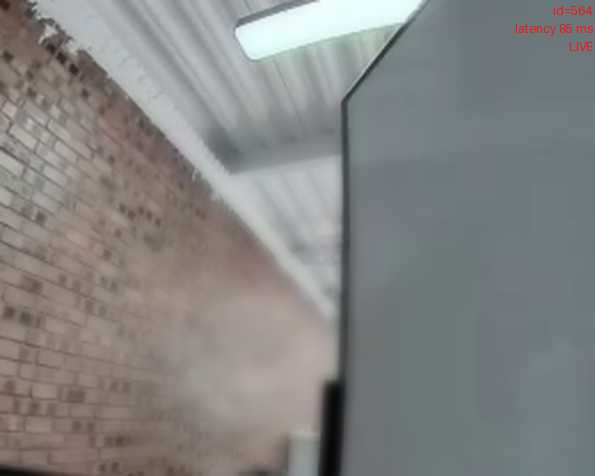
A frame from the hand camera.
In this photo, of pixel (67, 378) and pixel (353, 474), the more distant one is pixel (67, 378).
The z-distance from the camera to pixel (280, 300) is 3.23 meters.
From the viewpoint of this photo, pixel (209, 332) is 2.04 meters away.
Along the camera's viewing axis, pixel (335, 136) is 2.52 meters out.
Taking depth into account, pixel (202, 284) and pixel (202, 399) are 0.70 meters apart.
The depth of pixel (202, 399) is 1.86 meters.
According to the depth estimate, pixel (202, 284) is 2.04 meters from the camera.
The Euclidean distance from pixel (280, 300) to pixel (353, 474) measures 2.87 meters.
